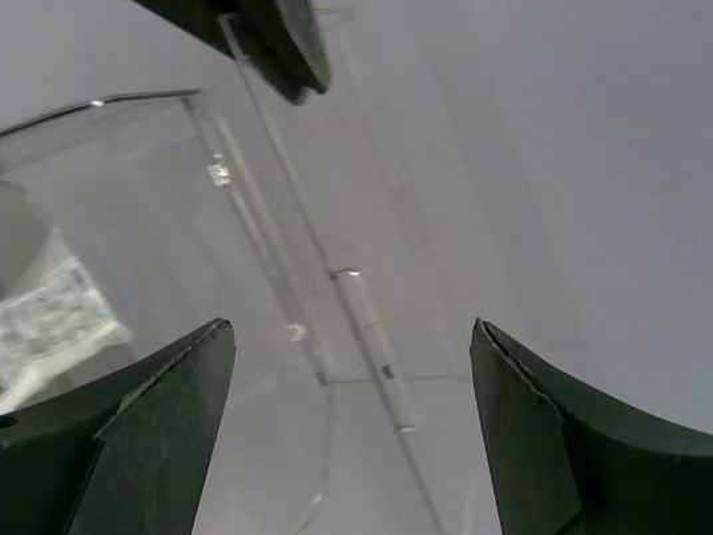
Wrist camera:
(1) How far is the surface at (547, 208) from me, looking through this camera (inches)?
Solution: 18.9 inches
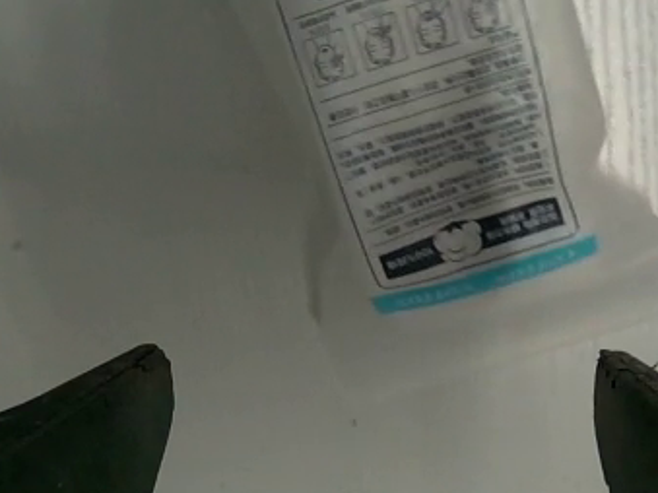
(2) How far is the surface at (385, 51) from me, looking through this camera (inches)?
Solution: 8.4 inches
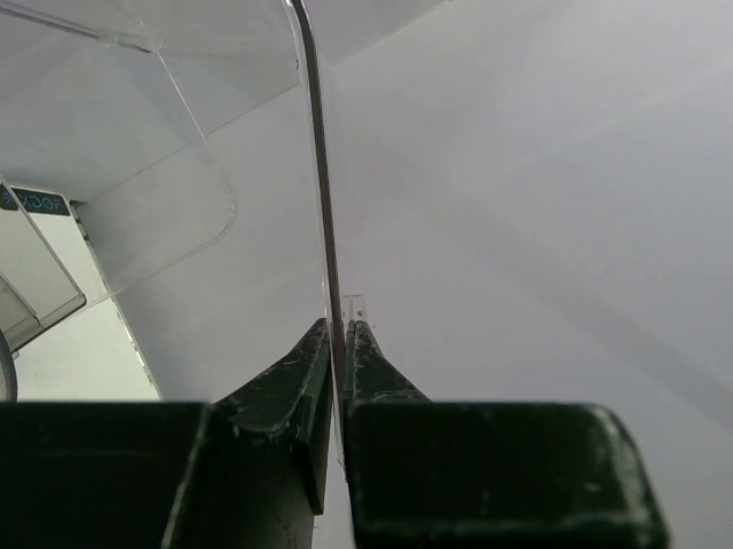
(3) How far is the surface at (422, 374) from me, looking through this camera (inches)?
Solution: 25.3 inches
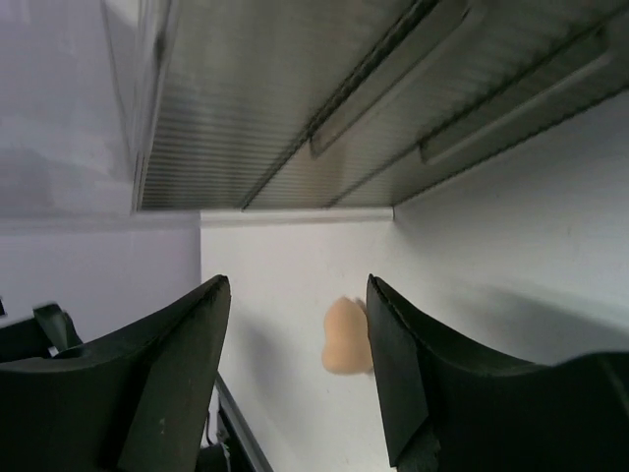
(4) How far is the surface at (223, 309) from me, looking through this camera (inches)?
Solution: 5.4 inches
